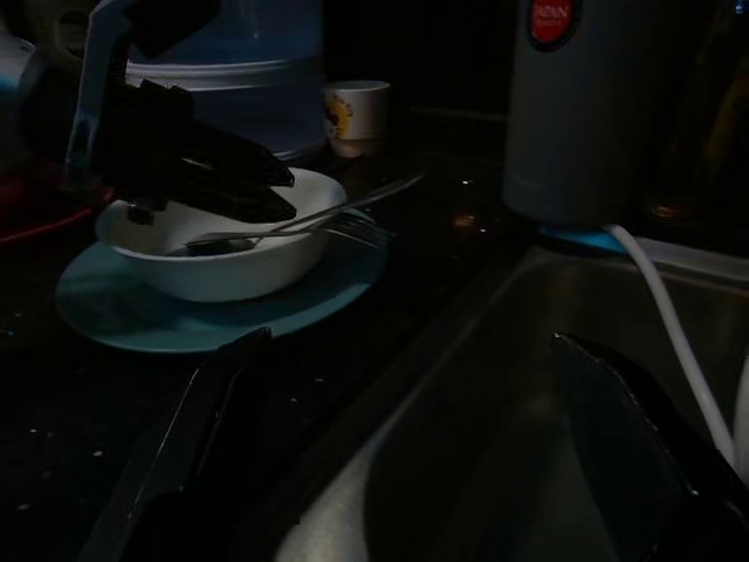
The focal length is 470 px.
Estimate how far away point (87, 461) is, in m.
0.199
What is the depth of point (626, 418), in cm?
7.9
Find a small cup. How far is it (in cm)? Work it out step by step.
Location: (354, 115)
Edge pixels: (325, 119), (387, 119)
Size in pixels = 387 - 325 = 62 px
Physical size: about 7.5 cm
Distance = focal length * physical size / size in pixels = 470 * 7.5 / 62 = 56.9 cm
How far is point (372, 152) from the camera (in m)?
0.585
